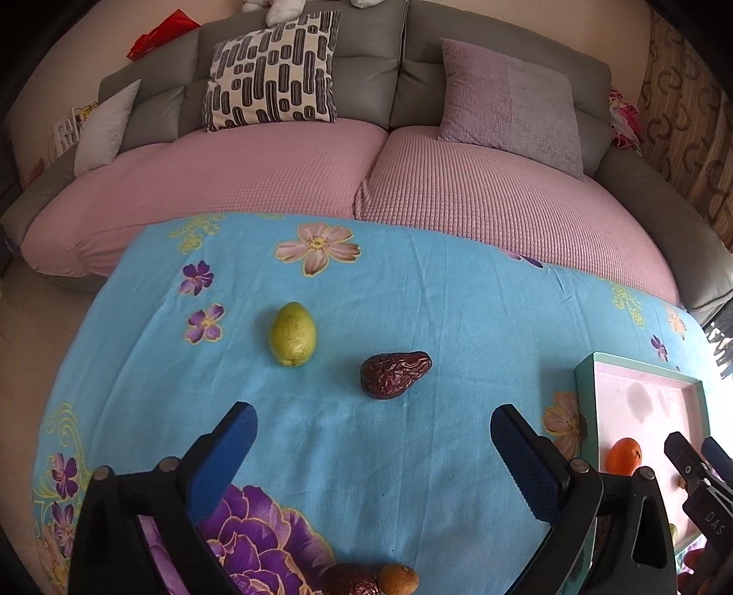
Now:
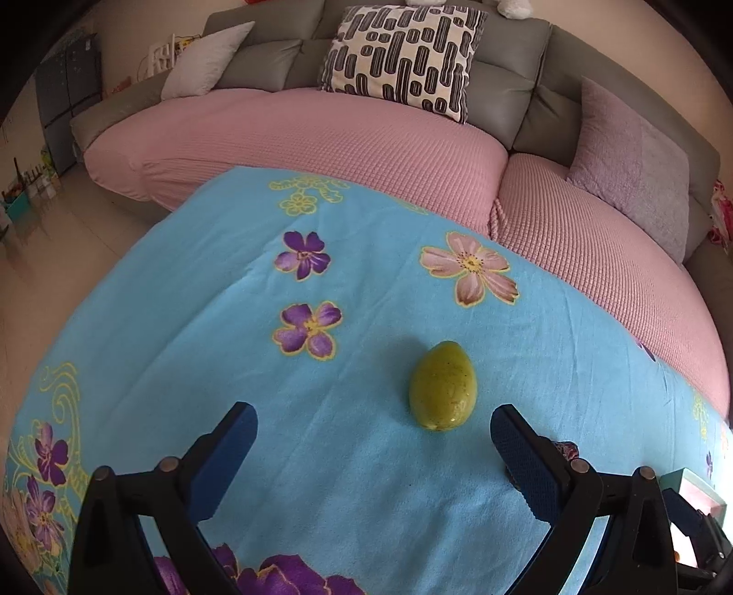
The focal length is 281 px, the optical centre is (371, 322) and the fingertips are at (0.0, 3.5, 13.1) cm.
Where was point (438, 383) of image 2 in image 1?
[278, 330]
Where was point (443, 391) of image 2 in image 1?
[281, 334]
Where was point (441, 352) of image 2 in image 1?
[283, 310]
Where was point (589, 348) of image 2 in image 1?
[440, 274]
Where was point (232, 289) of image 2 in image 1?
[156, 316]
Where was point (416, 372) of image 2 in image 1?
[270, 330]
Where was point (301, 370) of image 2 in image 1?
[203, 351]
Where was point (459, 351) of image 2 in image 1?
[296, 306]
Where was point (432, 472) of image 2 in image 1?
[299, 396]
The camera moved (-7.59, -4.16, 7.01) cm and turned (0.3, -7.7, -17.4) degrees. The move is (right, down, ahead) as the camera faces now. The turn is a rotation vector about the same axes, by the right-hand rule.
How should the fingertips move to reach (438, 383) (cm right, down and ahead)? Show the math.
In image 1: (278, 330)
Lens distortion: small
Corrected for the turn = (278, 330) rotated by (-0.3, 7.7, 17.4) degrees = (319, 310)
Parallax in x = 319 - 438 = -119 px
Pixels from centre = 319 - 371 = -52 px
Depth = (focal length · move right - pixels from centre · move ahead) / parallax = (281 · (-7.59) - (-52) · 7.01) / (-119) = (-2132.79 - (-364.52)) / (-119) = -1768.27 / (-119) = 14.9 cm
Right of the camera = (x - centre x) · depth / focal length = (438 - 371) · 14.9 / 281 = 3.6 cm
Down from the camera = (y - centre y) · depth / focal length = (383 - 322) · 14.9 / 281 = 3.2 cm
Offset = (right, down, depth) - fingertips = (3.6, 3.2, 14.9) - (0.0, 3.5, 13.1) = (3.6, -0.3, 1.8) cm
Between the fingers? no
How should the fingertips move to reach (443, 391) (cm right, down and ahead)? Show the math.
In image 1: (281, 334)
Lens distortion: small
Corrected for the turn = (281, 334) rotated by (-0.3, 7.7, 17.4) degrees = (321, 314)
Parallax in x = 321 - 443 = -122 px
Pixels from centre = 321 - 371 = -50 px
Depth = (focal length · move right - pixels from centre · move ahead) / parallax = (281 · (-7.59) - (-50) · 7.01) / (-122) = (-2132.79 - (-350.5)) / (-122) = -1782.29 / (-122) = 14.6 cm
Right of the camera ≈ 3.9 cm
Down from the camera ≈ 3.7 cm
Offset = (right, down, depth) - fingertips = (3.9, 3.7, 14.6) - (0.0, 3.5, 13.1) = (3.9, 0.2, 1.5) cm
Between the fingers? maybe
